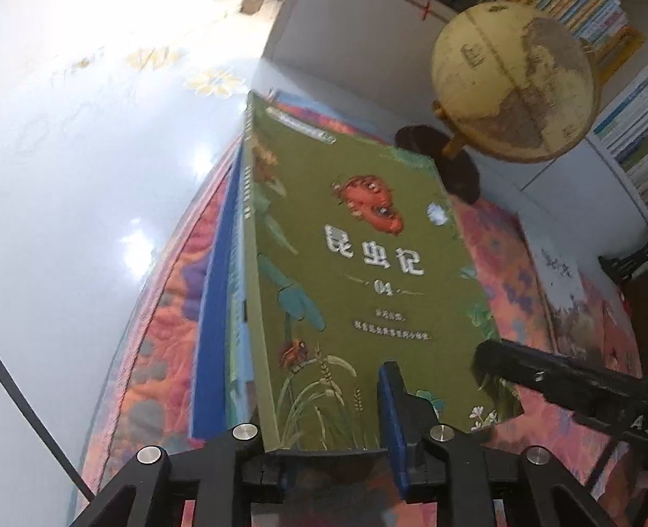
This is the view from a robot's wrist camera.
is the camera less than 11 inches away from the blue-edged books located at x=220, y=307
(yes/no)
yes
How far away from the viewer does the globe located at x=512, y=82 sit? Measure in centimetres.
about 21.3 centimetres
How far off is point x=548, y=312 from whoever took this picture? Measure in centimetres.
about 31.4 centimetres
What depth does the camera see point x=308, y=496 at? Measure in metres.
about 0.140 metres
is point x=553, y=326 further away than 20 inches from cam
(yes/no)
no
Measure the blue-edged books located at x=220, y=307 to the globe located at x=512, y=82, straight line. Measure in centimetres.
about 28.9 centimetres
